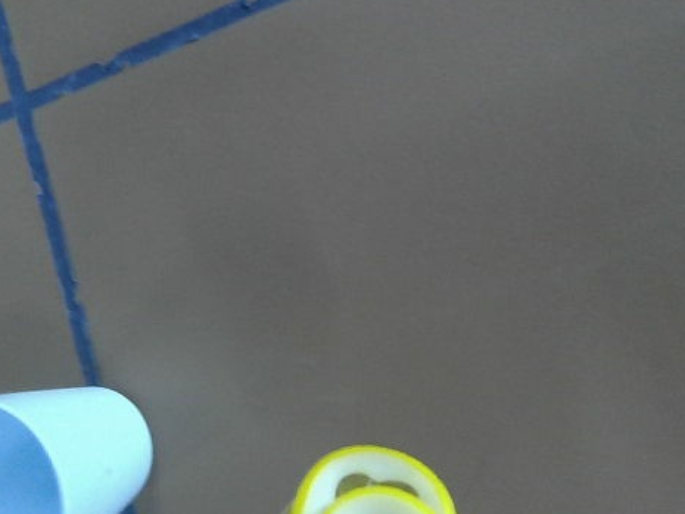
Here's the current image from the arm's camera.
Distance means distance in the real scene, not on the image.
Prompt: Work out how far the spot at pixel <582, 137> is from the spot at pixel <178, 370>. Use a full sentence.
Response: The distance separating the spot at pixel <582, 137> and the spot at pixel <178, 370> is roughly 0.207 meters.

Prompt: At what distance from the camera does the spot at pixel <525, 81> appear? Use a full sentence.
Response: The estimated depth of the spot at pixel <525, 81> from the camera is 0.286 meters.

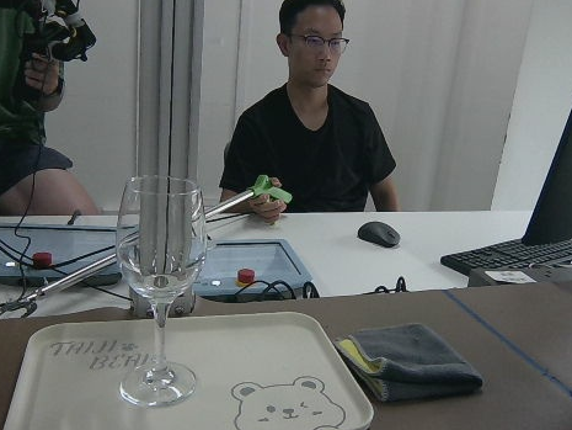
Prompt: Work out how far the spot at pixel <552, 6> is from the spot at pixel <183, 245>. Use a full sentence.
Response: The distance separating the spot at pixel <552, 6> and the spot at pixel <183, 245> is roughly 2.148 meters.

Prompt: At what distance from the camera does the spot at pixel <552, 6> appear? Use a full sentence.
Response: The estimated depth of the spot at pixel <552, 6> from the camera is 2.139 meters.

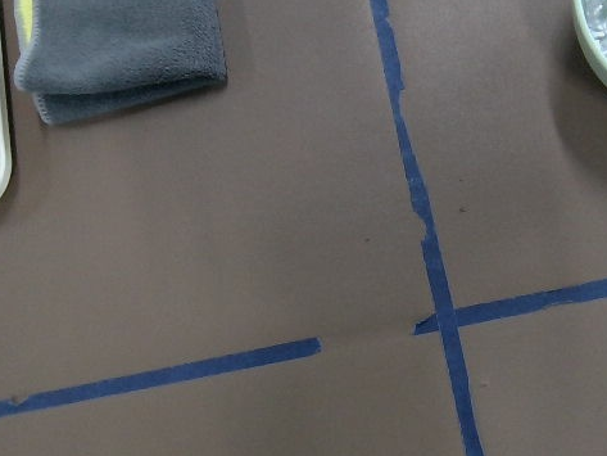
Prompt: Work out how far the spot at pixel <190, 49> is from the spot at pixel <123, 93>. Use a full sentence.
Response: The distance separating the spot at pixel <190, 49> and the spot at pixel <123, 93> is roughly 0.051 meters.

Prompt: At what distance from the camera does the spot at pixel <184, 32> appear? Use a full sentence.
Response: The estimated depth of the spot at pixel <184, 32> from the camera is 0.358 meters.

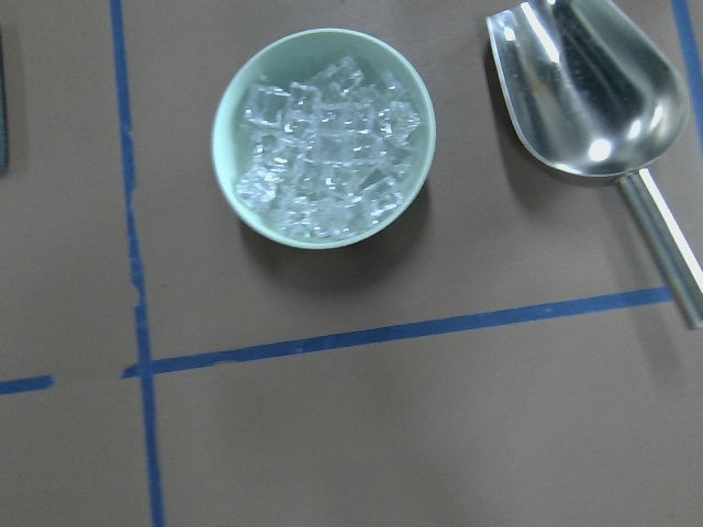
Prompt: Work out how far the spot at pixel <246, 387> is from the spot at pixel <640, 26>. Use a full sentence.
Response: The distance separating the spot at pixel <246, 387> and the spot at pixel <640, 26> is roughly 0.368 meters.

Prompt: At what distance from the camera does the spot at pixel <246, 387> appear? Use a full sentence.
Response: The estimated depth of the spot at pixel <246, 387> from the camera is 0.358 meters.

